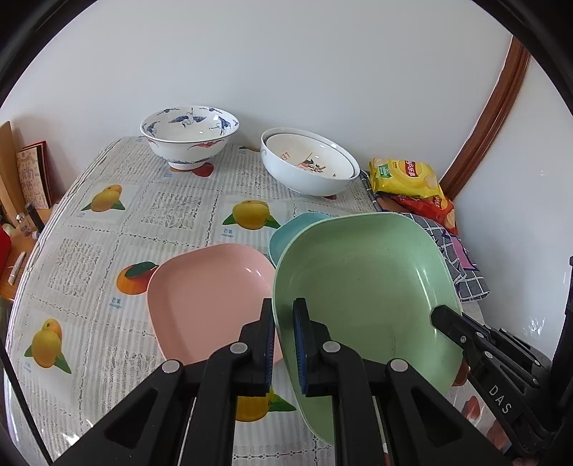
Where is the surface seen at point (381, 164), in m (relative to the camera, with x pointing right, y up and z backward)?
(0.232, 0.200, -0.454)

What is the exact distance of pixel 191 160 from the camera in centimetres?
31.7

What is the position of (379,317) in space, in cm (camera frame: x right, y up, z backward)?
(7.3, -5.1, -15.0)

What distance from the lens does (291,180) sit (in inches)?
13.66

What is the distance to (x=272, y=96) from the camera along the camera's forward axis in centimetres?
39.0

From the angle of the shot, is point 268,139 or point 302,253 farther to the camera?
point 268,139

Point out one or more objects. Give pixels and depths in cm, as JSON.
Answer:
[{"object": "pink plate", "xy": [211, 297], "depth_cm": 22.7}, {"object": "fruit-print tablecloth", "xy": [107, 251], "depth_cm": 22.0}, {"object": "green plate", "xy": [365, 286], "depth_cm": 15.7}]

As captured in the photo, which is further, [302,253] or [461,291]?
[461,291]

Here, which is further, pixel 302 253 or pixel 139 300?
pixel 139 300

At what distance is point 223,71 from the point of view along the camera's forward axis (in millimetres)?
330

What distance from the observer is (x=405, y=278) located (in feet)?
0.537

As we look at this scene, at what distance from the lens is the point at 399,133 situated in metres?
0.468

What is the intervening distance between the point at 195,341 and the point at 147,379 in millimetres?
155

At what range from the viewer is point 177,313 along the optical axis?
206 mm

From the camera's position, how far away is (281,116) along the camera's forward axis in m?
0.429

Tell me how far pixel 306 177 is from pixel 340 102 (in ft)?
0.835

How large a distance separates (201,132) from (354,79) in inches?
14.01

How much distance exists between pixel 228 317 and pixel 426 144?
2.180 feet
